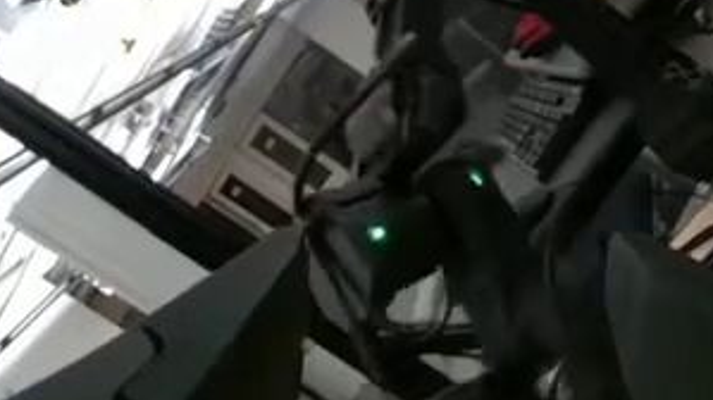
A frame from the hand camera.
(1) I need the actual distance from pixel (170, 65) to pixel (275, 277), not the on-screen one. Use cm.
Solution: 459
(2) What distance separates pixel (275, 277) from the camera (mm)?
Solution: 90
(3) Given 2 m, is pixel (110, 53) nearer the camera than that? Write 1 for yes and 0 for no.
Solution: 0
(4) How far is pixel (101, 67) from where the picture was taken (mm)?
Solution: 4247
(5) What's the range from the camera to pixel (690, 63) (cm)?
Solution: 63
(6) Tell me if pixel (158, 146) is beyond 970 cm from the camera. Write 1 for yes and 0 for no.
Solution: 0
